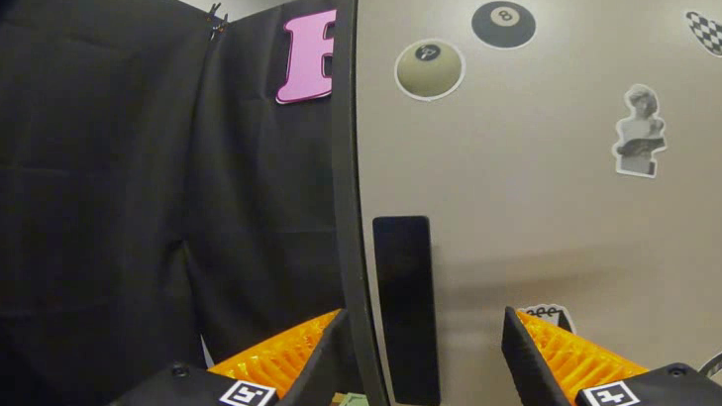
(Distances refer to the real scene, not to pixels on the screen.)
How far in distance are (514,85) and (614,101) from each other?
0.064 metres

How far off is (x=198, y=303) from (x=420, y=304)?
2.977 ft

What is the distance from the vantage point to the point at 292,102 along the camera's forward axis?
2.291 feet

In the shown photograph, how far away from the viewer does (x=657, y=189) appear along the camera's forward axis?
12.3 cm

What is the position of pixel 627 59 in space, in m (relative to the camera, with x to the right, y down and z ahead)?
(0.159, -0.101, 0.124)

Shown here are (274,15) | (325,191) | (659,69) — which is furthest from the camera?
(274,15)

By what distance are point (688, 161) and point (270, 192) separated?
0.706 meters

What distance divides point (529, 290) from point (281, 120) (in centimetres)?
67.0

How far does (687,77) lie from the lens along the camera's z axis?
10.6cm

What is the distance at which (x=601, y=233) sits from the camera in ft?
0.453

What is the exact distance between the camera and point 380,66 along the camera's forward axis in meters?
0.185

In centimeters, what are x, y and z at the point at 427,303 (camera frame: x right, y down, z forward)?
(3.6, 6.7, 17.3)

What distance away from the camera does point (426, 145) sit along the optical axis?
17.5cm

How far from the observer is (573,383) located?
7.2 centimetres

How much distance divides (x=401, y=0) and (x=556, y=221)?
196mm

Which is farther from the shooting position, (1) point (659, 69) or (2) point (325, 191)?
(2) point (325, 191)

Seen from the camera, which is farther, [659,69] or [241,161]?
[241,161]

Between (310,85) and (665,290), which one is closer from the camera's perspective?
(665,290)

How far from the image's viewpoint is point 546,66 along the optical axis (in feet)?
0.482

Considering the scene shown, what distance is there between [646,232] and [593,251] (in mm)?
37

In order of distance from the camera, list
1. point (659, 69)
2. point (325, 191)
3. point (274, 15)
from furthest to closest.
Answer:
point (274, 15) → point (325, 191) → point (659, 69)

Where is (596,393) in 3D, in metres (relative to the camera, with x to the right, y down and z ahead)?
(0.061, 0.065, 0.056)

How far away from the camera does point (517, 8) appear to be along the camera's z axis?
151 mm
